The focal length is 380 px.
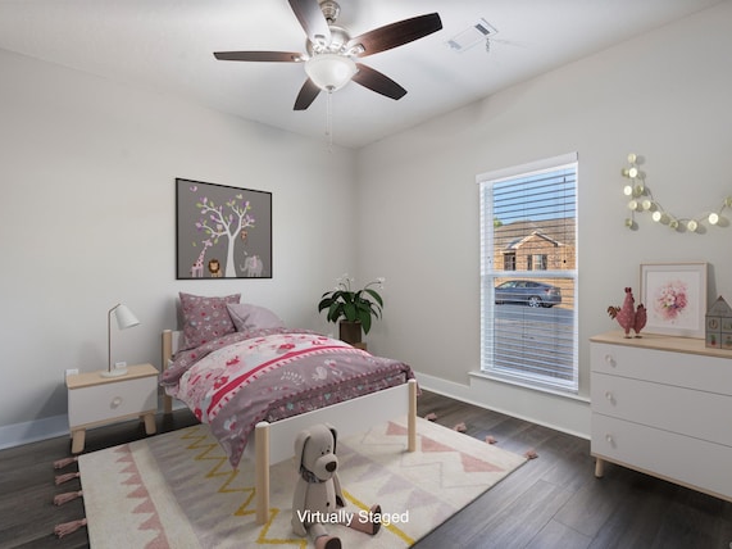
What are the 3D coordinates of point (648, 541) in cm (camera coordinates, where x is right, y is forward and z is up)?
(123, 171, -117)

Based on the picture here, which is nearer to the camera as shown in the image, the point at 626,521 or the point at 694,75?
the point at 626,521

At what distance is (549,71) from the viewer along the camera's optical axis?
2.97 metres

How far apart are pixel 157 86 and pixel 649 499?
4.34 m

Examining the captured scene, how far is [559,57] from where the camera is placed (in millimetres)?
2781

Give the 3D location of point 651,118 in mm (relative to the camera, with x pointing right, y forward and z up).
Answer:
(1830, 2520, 1000)

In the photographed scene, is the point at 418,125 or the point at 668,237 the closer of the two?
the point at 668,237

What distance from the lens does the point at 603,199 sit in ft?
8.95

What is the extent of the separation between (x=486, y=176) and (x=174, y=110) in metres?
2.80

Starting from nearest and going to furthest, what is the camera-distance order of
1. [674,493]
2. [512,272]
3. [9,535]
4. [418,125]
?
[9,535]
[674,493]
[512,272]
[418,125]

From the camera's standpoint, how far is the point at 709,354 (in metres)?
1.92

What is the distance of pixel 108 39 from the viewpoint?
246cm

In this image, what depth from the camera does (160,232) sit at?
10.6 ft

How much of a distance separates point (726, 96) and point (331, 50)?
2280mm

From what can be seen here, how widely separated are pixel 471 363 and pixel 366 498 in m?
1.87

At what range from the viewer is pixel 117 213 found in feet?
9.90

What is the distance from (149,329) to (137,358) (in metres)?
0.25

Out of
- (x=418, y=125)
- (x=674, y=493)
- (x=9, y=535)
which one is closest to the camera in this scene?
(x=9, y=535)

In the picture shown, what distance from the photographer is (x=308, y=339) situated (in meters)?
2.70

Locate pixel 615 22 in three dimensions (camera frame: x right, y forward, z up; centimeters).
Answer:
(154, 242, 156)

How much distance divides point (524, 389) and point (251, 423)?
2.28 m

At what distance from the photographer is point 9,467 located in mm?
2271

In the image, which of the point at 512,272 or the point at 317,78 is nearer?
the point at 317,78
